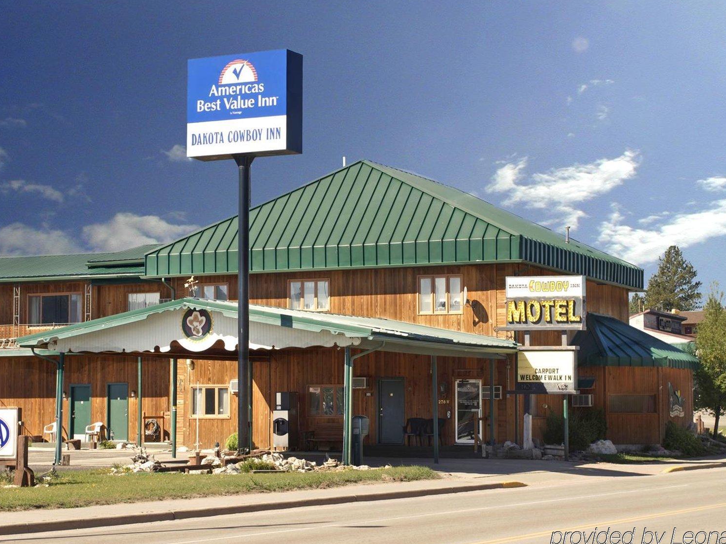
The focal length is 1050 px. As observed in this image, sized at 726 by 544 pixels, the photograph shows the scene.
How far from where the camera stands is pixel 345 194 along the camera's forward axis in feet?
133

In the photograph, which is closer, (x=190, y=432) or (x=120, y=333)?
(x=120, y=333)

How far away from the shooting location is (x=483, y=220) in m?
35.6

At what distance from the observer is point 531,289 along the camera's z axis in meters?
33.9

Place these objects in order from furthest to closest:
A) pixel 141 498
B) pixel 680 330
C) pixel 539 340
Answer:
pixel 680 330, pixel 539 340, pixel 141 498

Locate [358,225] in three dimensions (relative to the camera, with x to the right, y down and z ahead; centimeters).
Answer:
(-16, -173, 3865)

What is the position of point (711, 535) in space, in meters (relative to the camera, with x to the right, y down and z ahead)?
(4.86, 3.68, 14.65)

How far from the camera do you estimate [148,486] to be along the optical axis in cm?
2140

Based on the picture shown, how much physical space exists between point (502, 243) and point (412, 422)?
677cm

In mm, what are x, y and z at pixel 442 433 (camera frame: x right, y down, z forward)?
(2723, 5521, 35735)

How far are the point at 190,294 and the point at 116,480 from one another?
56.7 feet

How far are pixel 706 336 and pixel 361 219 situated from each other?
16585mm

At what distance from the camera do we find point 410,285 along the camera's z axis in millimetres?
37182

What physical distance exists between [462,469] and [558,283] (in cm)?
788

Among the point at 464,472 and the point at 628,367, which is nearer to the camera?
the point at 464,472

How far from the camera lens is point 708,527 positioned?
15.7m

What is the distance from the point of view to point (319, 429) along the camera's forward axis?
36.2m

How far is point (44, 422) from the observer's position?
45084mm

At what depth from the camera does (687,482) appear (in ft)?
85.9

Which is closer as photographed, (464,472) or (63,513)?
(63,513)

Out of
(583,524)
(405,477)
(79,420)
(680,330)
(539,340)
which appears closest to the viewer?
(583,524)

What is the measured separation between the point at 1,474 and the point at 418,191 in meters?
20.3

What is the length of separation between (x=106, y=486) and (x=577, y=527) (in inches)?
405
